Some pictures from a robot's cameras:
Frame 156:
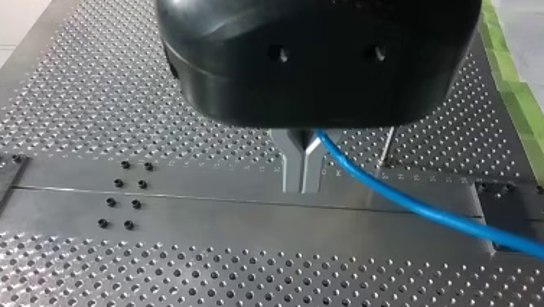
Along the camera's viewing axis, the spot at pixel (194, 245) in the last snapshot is 49.3 cm out.
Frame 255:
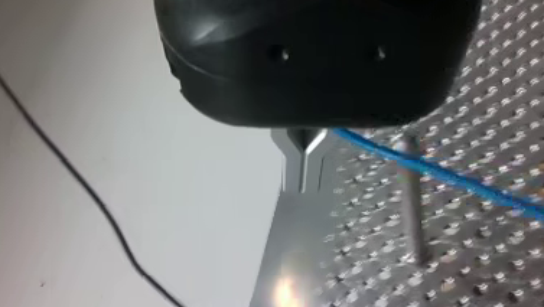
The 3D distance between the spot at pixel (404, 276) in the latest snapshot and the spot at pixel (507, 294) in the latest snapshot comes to 6.2 cm.
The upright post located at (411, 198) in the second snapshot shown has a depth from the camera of 22.1 cm.
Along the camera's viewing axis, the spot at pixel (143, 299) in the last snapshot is 36.0 cm out.
